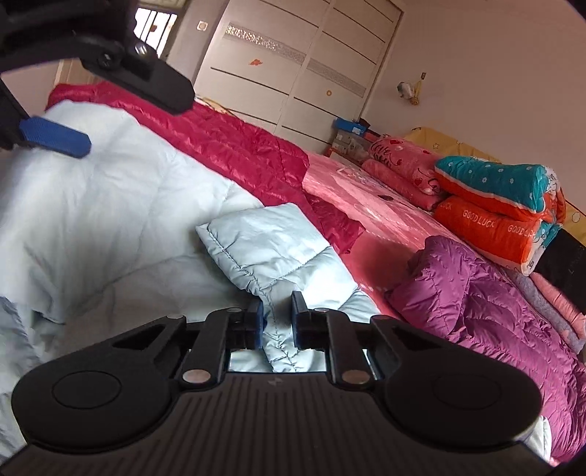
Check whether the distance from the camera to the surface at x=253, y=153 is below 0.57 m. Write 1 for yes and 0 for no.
1
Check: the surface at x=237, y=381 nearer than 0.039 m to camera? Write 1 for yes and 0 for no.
0
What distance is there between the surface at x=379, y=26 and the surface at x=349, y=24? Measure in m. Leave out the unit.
0.38
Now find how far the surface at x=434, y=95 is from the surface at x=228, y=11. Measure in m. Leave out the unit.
1.79
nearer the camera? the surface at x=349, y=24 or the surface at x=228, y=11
surface at x=228, y=11
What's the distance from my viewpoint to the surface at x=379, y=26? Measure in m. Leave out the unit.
2.01
